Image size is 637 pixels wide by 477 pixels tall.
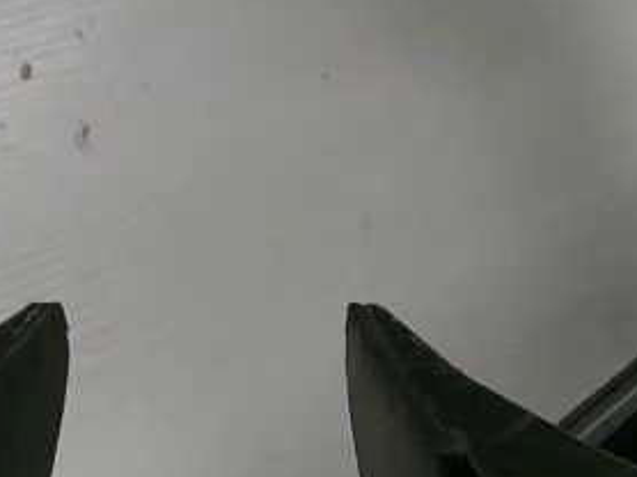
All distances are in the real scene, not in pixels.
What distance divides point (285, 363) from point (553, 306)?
15.3cm

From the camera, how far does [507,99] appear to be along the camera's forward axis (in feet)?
1.393

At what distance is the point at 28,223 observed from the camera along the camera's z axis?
0.888 feet

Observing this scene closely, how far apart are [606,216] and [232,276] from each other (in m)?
0.223

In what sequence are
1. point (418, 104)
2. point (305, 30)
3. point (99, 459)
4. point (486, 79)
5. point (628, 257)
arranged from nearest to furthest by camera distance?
point (99, 459), point (305, 30), point (418, 104), point (486, 79), point (628, 257)

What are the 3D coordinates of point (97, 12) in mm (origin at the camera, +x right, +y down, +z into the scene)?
(-76, -77, 299)

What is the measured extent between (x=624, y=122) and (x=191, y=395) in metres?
0.294

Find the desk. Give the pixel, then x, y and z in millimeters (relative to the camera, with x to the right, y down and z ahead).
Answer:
(184, 8), at (-49, -84, 321)

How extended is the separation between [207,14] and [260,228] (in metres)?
0.081

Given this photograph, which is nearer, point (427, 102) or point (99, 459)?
point (99, 459)

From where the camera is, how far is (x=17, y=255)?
267 mm

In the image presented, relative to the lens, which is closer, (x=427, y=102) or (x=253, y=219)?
(x=253, y=219)

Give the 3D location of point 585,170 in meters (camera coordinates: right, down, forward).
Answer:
(0.129, -0.033, 0.451)

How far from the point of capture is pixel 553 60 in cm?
45.2

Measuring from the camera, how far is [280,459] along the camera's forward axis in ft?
1.025

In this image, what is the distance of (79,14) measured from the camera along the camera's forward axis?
29.4 centimetres

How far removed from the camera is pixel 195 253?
30.6 cm

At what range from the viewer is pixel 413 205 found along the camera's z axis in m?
0.374
